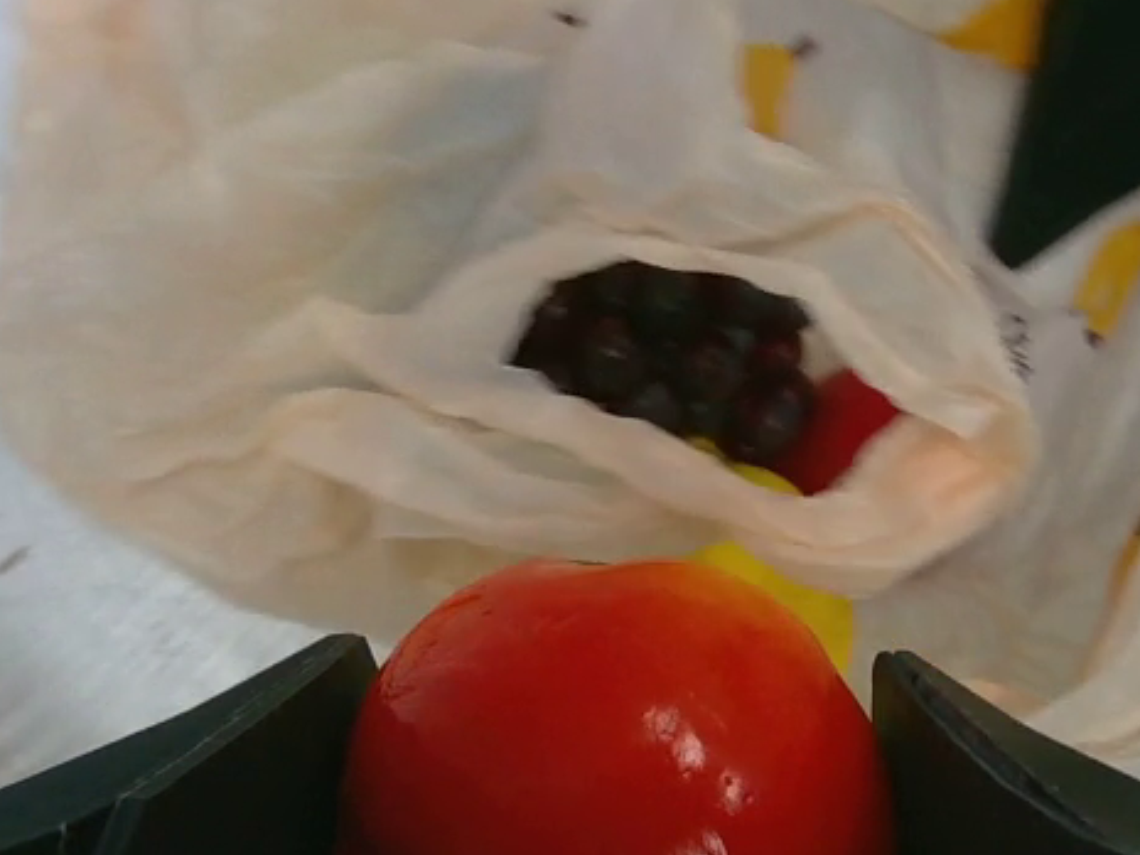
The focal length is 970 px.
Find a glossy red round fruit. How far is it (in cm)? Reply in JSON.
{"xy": [620, 843], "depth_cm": 11.0}
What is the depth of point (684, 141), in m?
0.18
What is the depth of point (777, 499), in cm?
16.8
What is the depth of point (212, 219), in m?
0.22
